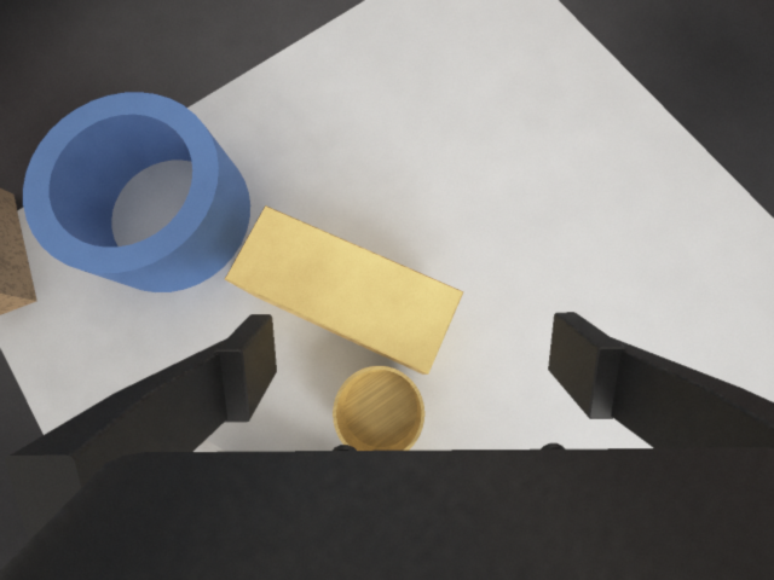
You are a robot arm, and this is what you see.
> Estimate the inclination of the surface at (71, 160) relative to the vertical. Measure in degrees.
0°
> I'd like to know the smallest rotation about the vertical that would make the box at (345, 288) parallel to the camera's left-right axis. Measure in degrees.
25°
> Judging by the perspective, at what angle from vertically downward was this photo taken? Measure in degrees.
12°
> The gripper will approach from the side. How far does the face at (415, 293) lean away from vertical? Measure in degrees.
90°
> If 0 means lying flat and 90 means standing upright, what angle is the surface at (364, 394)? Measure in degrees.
0°
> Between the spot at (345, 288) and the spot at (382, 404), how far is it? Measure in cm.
7 cm
